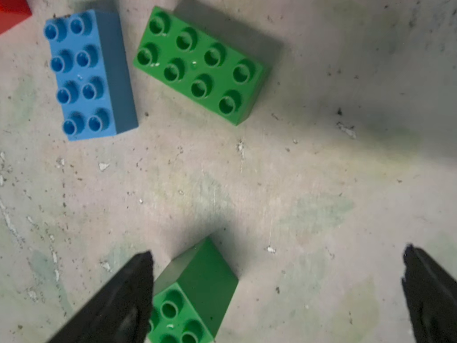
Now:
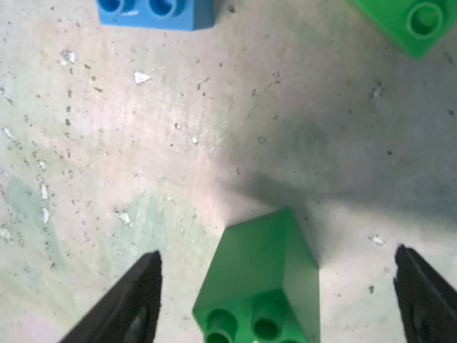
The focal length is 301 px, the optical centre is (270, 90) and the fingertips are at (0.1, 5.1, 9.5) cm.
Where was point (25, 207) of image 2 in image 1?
[43, 271]
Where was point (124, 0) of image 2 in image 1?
[76, 127]
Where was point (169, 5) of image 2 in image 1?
[99, 124]
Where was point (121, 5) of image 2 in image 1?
[75, 129]
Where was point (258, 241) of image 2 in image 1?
[185, 265]
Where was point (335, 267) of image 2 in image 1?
[249, 277]
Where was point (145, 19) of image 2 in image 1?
[88, 134]
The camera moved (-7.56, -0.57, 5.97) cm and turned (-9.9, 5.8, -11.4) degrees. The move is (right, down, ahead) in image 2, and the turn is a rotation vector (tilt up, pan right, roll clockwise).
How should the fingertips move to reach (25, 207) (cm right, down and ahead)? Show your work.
In image 1: (43, 271)
Lens distortion: small
Without the rotation = (43, 271) rotated by (9.9, -5.8, 11.4) degrees = (-17, 169)
Parallax in x = -17 - 25 = -42 px
Pixels from centre = -17 - 270 = -287 px
Depth = (focal length * move right - pixels from centre * move ahead) / parallax = (301 * (-7.56) - (-287) * 5.97) / (-42) = (-2275.56 - (-1713.39)) / (-42) = -562.17 / (-42) = 13.4 cm
Right of the camera ≈ -10.9 cm
Down from the camera ≈ 4.8 cm
Offset = (right, down, depth) - fingertips = (-10.9, 4.8, 13.4) - (0.1, 5.1, 9.5) = (-11.0, -0.3, 3.9) cm
Is that point where the fingertips would close? no
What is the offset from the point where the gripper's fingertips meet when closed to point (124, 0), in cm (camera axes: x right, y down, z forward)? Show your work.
In image 1: (76, 127)
Lens distortion: small
Without the rotation = (76, 127) rotated by (9.9, -5.8, 11.4) degrees = (30, 30)
Parallax in x = 30 - 124 = -94 px
Pixels from centre = 30 - 270 = -240 px
Depth = (focal length * move right - pixels from centre * move ahead) / parallax = (301 * (-7.56) - (-240) * 5.97) / (-94) = (-2275.56 - (-1432.8)) / (-94) = -842.76 / (-94) = 9.0 cm
Right of the camera ≈ -4.4 cm
Down from the camera ≈ -2.5 cm
Offset = (right, down, depth) - fingertips = (-4.4, -2.5, 9.0) - (0.1, 5.1, 9.5) = (-4.5, -7.6, -0.5) cm
Is that point where the fingertips would close? no
